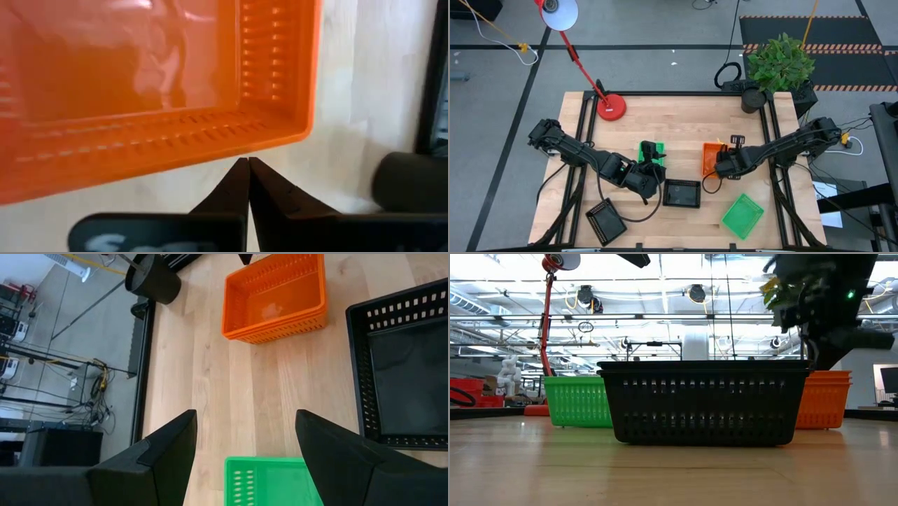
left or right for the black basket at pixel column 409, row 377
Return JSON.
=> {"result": "right"}
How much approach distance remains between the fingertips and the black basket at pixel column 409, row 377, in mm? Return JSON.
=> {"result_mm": 144}
